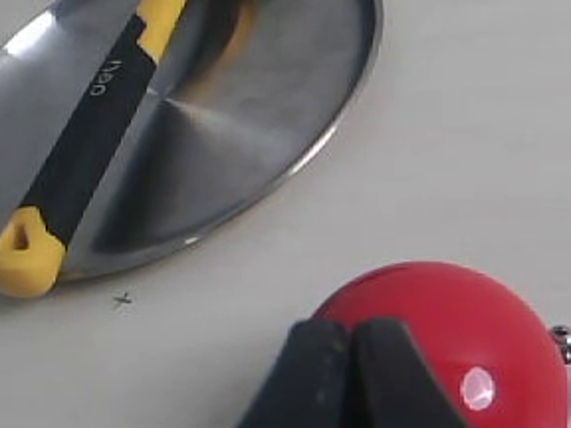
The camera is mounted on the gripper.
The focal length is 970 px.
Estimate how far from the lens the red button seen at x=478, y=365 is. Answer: 0.299 meters
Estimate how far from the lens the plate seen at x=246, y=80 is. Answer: 0.506 meters
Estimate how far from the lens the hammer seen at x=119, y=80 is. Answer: 0.471 meters
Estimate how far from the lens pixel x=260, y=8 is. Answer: 0.538 meters
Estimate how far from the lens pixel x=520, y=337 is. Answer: 0.305 meters
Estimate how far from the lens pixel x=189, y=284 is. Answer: 0.431 meters
